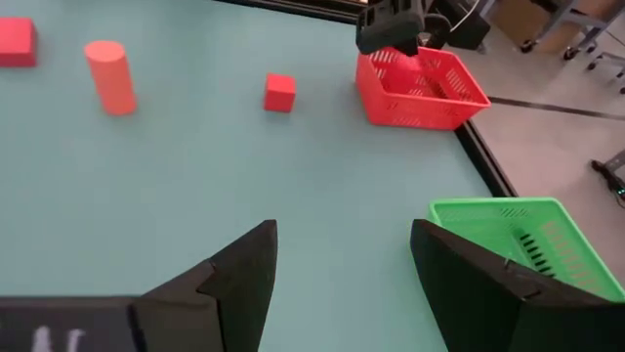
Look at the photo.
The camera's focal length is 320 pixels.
### Align with the red block near x=280, y=83: left or right?
Left.

### Tell me the sideways offset of the green bin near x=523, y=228 relative to the end effector. (Unit: centimeters)
Right: 20.2 cm.

### What distance along the pointing axis separates the jaws from the green bin, in centimeters?
18.6 cm.

### How far should the fingers shift up or down, in the wrist frame, to be in line with the red block near x=280, y=83, in centimeters?
Up: 3.2 cm.

